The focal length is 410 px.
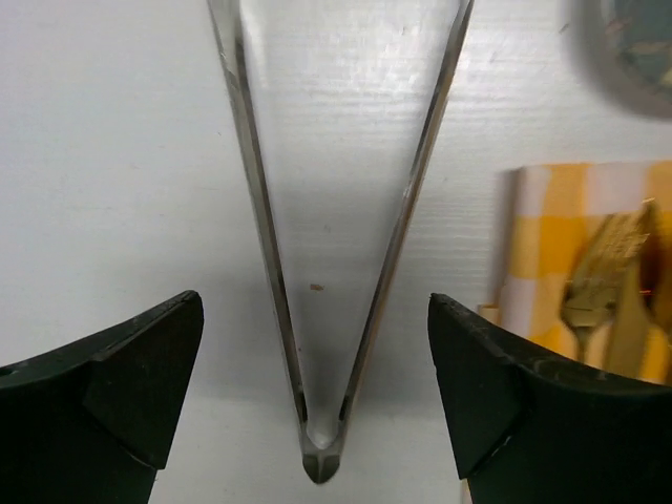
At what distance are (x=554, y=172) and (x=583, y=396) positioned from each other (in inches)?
5.09

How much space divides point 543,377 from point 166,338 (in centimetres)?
9.7

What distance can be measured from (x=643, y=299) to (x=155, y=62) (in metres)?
0.239

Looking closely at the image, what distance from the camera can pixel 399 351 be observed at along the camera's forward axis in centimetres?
20.4

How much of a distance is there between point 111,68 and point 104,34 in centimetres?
1.5

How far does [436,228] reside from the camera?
0.187 m

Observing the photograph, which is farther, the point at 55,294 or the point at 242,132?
the point at 55,294

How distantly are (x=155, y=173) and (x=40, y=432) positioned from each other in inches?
5.89

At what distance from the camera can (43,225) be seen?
0.692 ft

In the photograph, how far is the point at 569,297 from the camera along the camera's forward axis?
0.591 feet

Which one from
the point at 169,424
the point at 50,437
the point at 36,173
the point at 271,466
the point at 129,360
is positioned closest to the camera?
the point at 50,437

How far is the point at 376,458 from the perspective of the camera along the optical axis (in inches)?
8.74

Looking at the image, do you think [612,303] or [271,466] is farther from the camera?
[271,466]

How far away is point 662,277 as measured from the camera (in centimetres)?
17.2

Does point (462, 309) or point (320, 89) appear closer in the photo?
point (462, 309)

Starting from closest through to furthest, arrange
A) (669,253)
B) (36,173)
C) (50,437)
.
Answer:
1. (50,437)
2. (669,253)
3. (36,173)

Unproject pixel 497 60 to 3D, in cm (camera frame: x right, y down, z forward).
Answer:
(6.9, -8.0, 16.7)

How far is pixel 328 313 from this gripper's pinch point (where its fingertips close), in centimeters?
5.6

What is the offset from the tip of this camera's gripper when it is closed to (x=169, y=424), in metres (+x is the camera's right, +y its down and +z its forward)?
(-0.042, 0.033, -0.028)

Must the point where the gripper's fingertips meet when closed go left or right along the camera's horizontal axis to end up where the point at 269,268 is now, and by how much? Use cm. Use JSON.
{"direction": "left", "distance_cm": 2.3}

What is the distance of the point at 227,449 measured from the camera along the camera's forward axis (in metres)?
0.234

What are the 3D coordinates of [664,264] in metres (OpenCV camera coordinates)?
(0.143, 0.003, 0.173)

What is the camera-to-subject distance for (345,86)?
0.579ft

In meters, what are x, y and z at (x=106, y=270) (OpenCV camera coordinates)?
(-0.115, 0.007, 0.213)

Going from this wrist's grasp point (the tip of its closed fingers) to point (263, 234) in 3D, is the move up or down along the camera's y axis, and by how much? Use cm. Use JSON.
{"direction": "up", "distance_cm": 2.7}

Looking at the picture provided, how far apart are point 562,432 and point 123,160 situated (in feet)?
0.668

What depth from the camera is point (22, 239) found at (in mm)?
215
